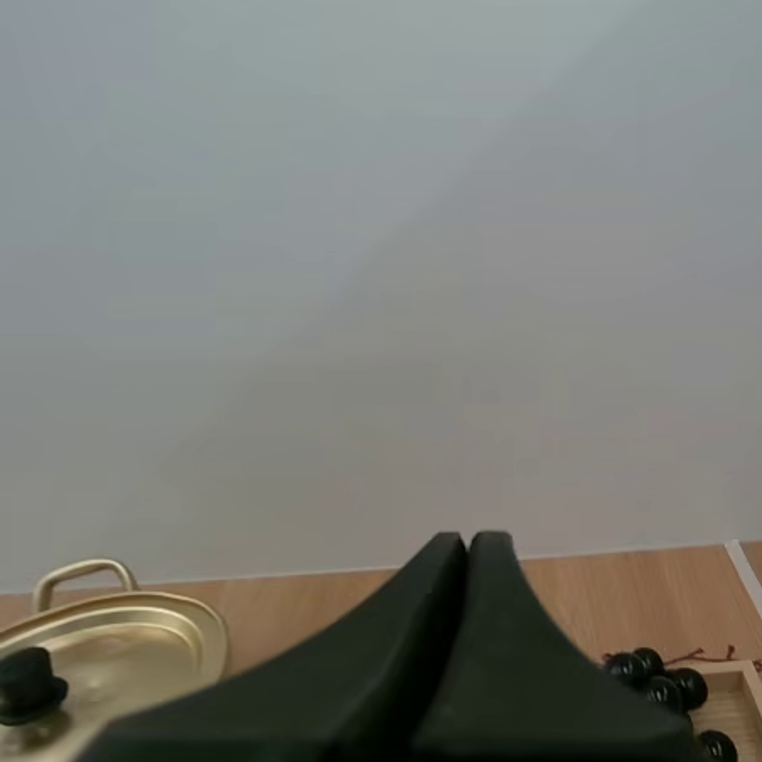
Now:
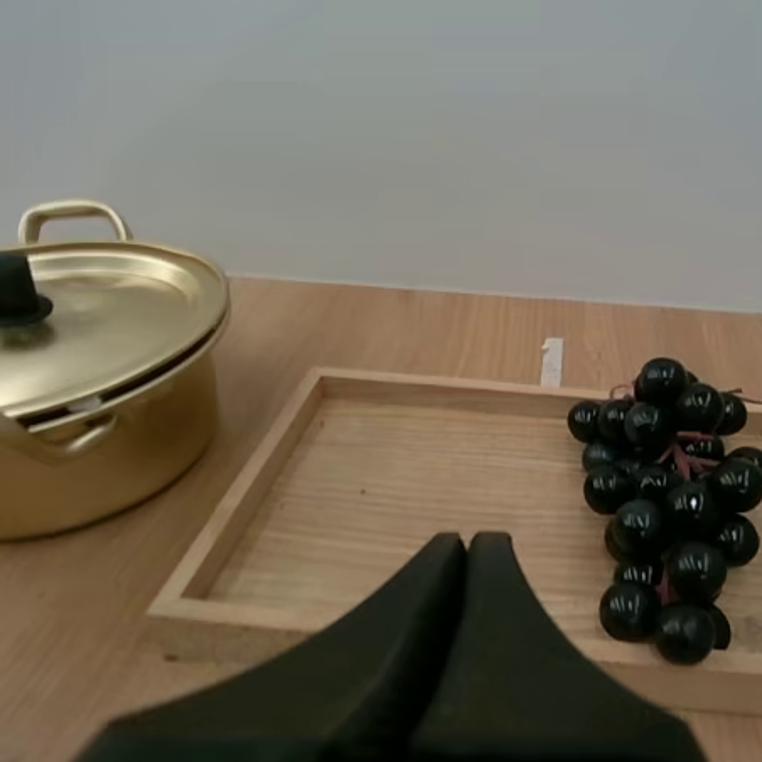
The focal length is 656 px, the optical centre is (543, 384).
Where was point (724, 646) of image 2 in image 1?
out of view
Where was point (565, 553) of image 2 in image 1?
out of view
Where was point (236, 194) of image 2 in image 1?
[227, 508]
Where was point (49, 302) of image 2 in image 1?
[65, 684]
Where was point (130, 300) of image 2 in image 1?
[139, 663]
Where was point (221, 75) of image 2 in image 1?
[212, 416]
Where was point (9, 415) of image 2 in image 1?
out of view
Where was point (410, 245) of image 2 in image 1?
[388, 530]
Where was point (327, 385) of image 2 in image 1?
hidden
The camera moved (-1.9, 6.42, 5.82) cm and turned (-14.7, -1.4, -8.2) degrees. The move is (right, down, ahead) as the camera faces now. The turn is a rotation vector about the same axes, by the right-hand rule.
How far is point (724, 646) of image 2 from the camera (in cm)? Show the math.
Same point in image 1: out of view, so can't triangulate
Depth by eye ≈ 22.8 cm
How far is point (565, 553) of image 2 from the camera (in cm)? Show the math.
Same point in image 1: out of view, so can't triangulate
Depth by eye ≈ 27.5 cm
